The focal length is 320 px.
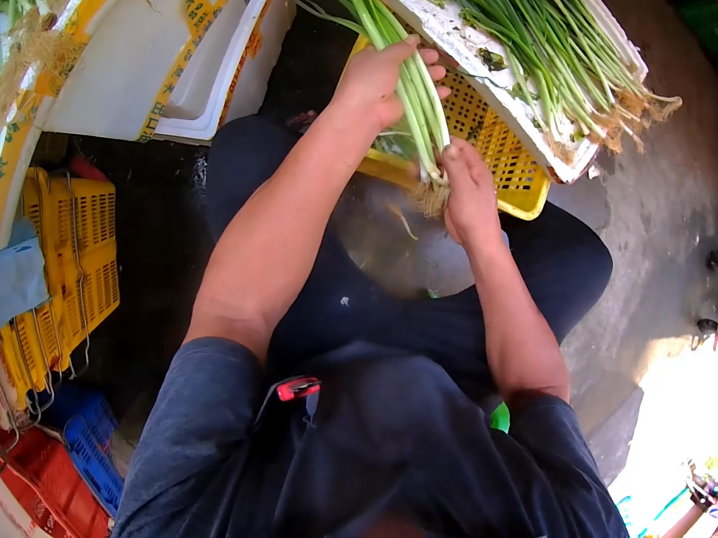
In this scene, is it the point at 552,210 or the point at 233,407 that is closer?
the point at 233,407

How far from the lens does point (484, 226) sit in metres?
0.343

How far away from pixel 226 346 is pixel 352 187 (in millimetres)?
656

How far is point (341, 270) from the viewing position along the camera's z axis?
42.5 cm

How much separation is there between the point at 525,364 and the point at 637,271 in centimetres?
120.8

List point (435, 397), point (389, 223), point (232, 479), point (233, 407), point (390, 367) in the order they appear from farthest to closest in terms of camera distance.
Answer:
point (389, 223) > point (390, 367) > point (435, 397) > point (233, 407) > point (232, 479)

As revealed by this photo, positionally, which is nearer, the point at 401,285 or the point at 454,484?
the point at 454,484

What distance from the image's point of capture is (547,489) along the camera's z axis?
0.571 ft

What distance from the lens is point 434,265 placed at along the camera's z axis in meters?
0.910

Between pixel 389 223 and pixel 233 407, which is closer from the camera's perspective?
pixel 233 407

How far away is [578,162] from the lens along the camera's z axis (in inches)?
18.19

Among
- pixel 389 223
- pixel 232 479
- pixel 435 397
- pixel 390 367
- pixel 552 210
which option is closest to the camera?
pixel 232 479

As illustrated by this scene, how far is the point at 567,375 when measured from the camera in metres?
0.340

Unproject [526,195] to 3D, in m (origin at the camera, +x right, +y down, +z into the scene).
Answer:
(0.321, -0.142, 0.552)

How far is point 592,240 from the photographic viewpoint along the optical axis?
0.465 meters

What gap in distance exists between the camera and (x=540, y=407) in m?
0.306

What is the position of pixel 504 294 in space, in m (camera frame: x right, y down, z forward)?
(0.170, 0.031, 0.352)

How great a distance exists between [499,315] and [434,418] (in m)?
0.166

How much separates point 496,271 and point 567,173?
0.287m

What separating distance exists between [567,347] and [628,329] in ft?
1.432

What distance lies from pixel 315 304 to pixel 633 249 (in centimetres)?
134.9

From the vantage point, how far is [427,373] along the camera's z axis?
34.8 cm

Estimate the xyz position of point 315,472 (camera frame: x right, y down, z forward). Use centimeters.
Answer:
(-3.2, 13.2, 17.8)
